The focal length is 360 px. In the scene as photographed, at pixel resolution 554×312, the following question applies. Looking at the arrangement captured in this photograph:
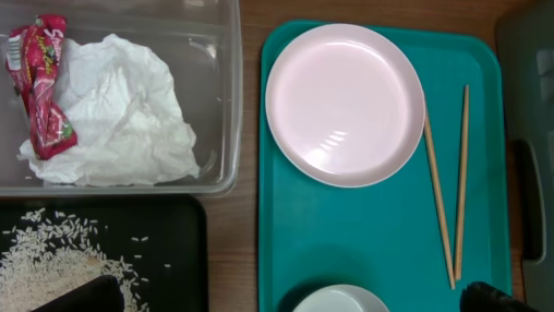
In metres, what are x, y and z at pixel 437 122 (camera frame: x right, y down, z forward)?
(0.200, -0.041, 0.433)

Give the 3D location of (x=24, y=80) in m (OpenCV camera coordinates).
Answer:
(-0.226, -0.068, 0.328)

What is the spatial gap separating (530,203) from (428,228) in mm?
141

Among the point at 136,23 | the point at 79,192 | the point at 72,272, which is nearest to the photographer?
the point at 79,192

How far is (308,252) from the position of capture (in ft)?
1.280

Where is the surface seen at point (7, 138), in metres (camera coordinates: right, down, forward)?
(-0.267, -0.017, 0.361)

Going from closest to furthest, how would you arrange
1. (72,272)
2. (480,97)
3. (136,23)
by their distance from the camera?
(72,272) → (136,23) → (480,97)

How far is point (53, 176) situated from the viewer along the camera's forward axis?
0.331m

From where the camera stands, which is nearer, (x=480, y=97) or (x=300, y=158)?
(x=300, y=158)

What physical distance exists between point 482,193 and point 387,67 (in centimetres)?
19.8

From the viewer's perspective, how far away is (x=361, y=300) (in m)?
0.377

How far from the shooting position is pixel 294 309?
0.367 metres

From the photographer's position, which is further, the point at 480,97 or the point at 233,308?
the point at 480,97

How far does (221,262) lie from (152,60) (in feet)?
0.725

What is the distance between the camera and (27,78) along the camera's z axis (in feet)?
1.074

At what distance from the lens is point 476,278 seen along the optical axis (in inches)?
16.31

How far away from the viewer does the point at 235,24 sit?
0.306 metres

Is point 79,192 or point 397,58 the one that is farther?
point 397,58

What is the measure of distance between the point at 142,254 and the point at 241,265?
10.2cm

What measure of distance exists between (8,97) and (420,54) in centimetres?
46.0

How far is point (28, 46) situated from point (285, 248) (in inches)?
12.28

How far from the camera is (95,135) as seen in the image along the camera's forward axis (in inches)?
13.82

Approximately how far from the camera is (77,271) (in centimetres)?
35.5
